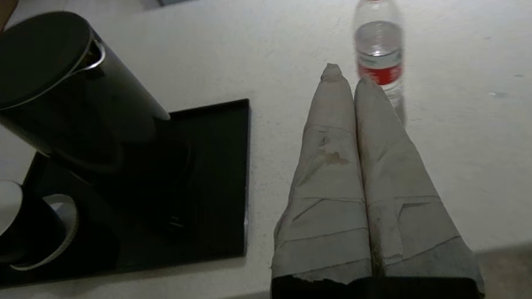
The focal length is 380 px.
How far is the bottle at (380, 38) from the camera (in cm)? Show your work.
True size ≈ 5.6 cm
Edge pixels: (354, 38), (402, 38)
Size in pixels = 402 - 354 = 48 px
Distance = focal length * true size / size in pixels = 380 * 5.6 / 48 = 44.3 cm
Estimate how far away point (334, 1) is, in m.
0.697
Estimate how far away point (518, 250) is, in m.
0.419
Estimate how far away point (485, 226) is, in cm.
42.9
